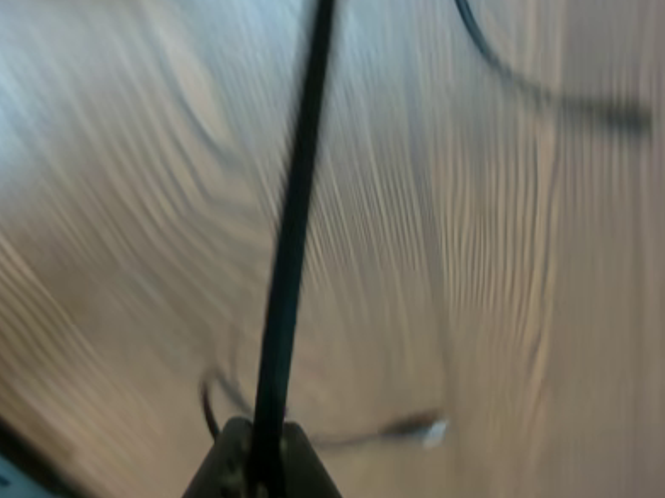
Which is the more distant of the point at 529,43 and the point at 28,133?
point at 529,43
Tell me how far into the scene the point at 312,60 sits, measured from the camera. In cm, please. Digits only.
24.0
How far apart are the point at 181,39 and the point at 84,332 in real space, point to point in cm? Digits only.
17.7
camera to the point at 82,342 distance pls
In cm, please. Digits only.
30.8
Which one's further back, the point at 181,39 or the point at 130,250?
point at 130,250
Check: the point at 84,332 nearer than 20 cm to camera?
no
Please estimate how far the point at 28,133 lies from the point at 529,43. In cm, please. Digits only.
22.9
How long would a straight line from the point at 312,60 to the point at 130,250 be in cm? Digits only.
13.1
